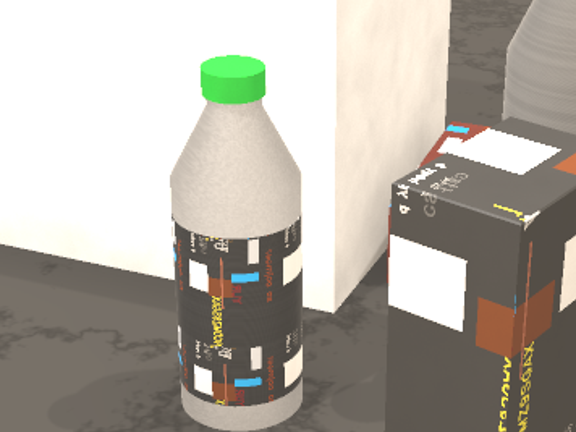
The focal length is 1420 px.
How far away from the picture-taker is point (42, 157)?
0.866 metres

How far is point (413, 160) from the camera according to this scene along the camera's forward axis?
0.918 m

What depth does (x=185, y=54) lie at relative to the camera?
2.607 ft

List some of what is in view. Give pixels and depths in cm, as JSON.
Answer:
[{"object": "box", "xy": [499, 329], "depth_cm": 57.5}, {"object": "bottle", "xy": [238, 256], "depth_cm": 67.6}]

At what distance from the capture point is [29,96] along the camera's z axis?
2.790 ft

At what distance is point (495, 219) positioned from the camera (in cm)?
55.6

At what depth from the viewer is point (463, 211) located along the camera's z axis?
22.27 inches
